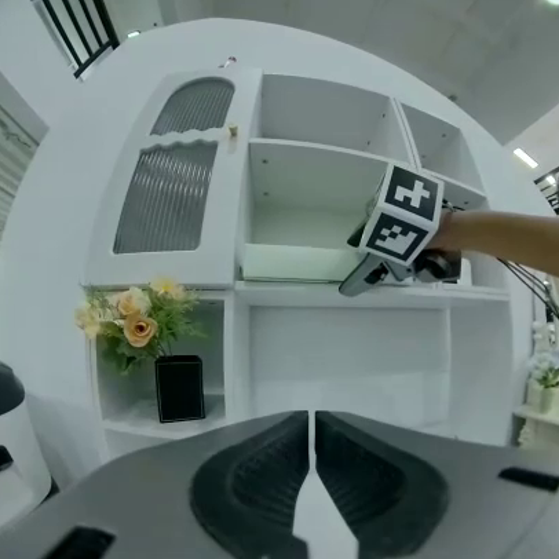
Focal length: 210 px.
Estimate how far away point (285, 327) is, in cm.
58.4
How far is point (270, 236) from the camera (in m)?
0.592
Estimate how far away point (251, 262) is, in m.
0.324
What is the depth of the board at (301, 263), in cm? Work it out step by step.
True size ~ 6.0 cm
Opposite edges: (300, 281), (302, 246)
Size in pixels = sqrt((302 - 300)**2 + (281 - 246)**2) = 35 px
Distance from the camera = focal length * true size / size in pixels = 210 * 6.0 / 35 = 36.0 cm
